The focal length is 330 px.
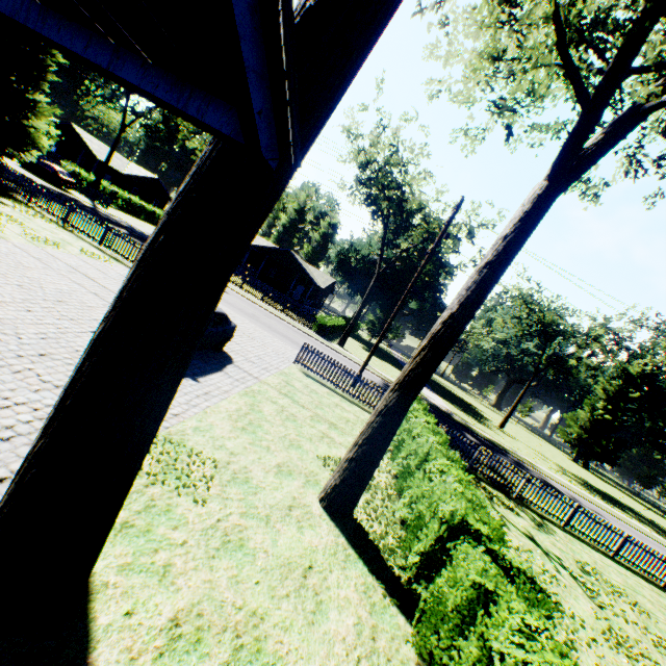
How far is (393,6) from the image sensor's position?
2824 mm

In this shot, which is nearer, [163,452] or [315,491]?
[163,452]

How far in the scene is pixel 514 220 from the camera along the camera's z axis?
654cm

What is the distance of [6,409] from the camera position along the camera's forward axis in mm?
5043

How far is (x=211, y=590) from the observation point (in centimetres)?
417

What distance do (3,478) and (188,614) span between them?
9.19 feet

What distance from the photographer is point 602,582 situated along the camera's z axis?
38.5 feet

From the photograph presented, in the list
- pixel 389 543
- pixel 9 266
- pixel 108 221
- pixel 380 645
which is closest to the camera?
pixel 380 645

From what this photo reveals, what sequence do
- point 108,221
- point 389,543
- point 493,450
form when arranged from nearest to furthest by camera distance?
point 389,543 → point 493,450 → point 108,221

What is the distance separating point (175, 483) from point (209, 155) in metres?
5.02

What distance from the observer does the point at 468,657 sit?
4117 millimetres

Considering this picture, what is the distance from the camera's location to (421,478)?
8.40 meters

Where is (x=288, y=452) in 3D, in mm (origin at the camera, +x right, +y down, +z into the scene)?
(-1119, 3013, 8422)

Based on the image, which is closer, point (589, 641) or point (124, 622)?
point (124, 622)

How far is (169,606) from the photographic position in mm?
3750

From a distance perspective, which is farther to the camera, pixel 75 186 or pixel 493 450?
pixel 75 186

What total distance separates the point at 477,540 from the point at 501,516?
29.0ft

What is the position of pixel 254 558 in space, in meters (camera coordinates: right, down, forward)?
(-1.17, 3.35, 4.95)

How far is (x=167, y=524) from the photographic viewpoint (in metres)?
4.68

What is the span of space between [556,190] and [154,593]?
887cm

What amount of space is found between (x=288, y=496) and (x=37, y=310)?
7.67 metres

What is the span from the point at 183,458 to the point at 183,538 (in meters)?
1.74

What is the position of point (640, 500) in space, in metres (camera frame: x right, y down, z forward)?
(57.60, 31.28, 62.38)
